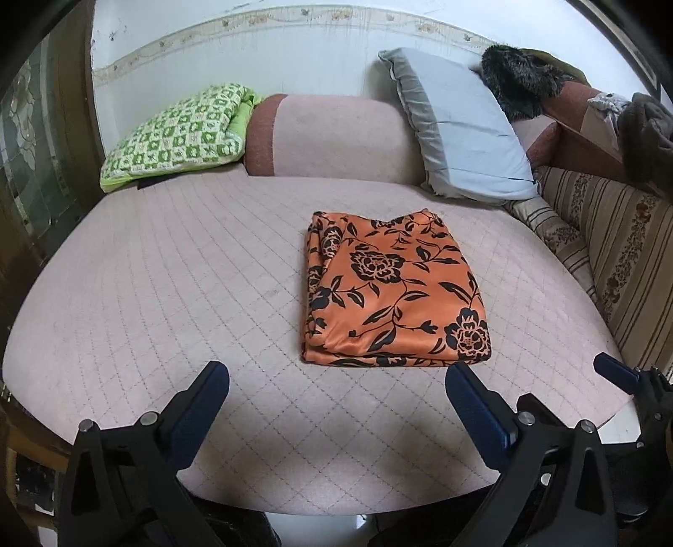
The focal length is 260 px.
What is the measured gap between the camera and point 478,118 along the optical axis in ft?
1.773

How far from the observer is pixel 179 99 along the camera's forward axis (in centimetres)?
70.3

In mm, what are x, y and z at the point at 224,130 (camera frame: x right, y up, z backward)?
(-310, 436, -577)

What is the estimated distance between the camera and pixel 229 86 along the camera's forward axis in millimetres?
634

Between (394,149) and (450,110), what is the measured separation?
8.00 inches

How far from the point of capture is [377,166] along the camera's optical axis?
0.662 m

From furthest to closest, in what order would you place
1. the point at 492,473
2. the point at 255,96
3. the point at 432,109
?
the point at 255,96, the point at 432,109, the point at 492,473

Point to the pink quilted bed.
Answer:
[168,274]

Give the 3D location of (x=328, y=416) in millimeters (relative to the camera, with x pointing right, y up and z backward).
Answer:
(-7, -136, -247)

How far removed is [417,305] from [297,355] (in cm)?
15.5

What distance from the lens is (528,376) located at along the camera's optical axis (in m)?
0.288

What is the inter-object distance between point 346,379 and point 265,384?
91 millimetres

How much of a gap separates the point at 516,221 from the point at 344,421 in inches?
27.81

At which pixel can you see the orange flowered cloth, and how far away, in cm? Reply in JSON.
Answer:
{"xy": [396, 295], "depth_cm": 30.8}

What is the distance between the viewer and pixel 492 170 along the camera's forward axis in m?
0.541

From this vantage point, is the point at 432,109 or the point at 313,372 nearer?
the point at 313,372

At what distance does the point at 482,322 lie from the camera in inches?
11.36

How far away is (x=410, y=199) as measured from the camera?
2.057 feet
